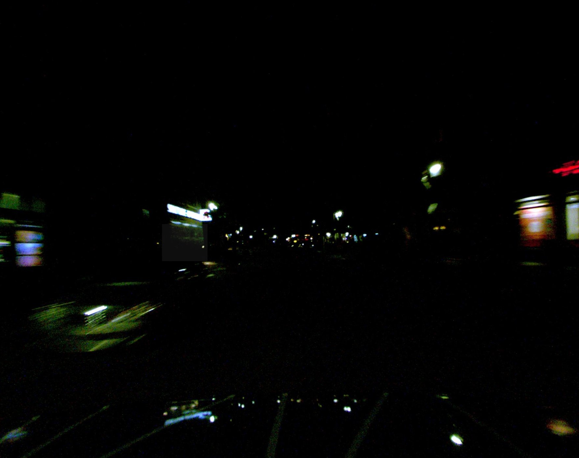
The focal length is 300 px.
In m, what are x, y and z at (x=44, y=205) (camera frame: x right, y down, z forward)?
(-7.48, -0.69, 9.07)

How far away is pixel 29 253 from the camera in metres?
8.71

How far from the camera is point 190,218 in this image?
2275 cm

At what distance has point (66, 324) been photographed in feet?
12.8

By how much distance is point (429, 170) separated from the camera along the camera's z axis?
20349mm

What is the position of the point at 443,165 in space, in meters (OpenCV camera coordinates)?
(10.67, -4.30, 21.02)

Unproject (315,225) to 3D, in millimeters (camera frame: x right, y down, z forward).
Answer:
(3745, -392, 43310)

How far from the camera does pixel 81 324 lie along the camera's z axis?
3.86 metres

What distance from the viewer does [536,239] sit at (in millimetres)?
14824

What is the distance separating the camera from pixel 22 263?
8.33m

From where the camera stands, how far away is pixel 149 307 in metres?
4.30

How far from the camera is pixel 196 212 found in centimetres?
2426
